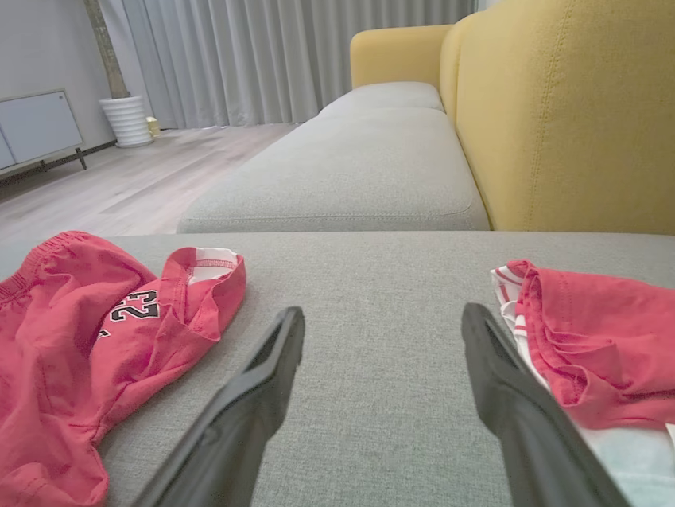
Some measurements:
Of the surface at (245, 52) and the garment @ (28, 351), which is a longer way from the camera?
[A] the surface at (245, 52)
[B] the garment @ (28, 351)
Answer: A
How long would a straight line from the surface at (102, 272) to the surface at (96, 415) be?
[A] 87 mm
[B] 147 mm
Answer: B
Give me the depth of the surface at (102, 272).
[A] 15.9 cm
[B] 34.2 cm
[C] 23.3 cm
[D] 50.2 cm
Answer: B
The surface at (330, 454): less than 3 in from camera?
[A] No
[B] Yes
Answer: A
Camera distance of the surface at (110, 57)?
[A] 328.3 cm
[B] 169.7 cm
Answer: A
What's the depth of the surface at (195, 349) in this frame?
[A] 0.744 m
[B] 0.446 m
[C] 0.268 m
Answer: C
